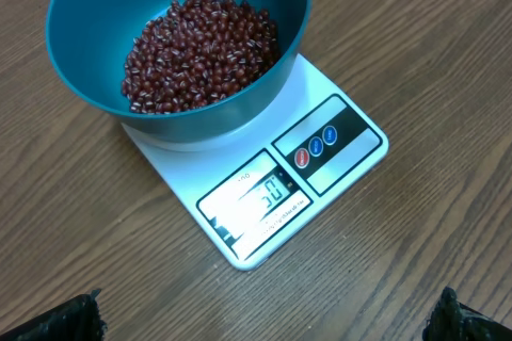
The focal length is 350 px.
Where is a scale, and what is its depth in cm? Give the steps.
Position in the image: (254, 179)
Opposite edges: (182, 203), (330, 79)
Apparent span = √((330 − 182)² + (203 − 79)²) = 193 px
True span ≈ 15.2 cm
Distance = focal length × true span ÷ apparent span = 350 × 15.2 ÷ 193 = 27.6 cm
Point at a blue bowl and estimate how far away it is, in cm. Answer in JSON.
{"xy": [93, 27], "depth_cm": 24.8}
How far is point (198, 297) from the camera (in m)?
0.250
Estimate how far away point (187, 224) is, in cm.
26.9
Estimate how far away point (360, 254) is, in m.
0.252
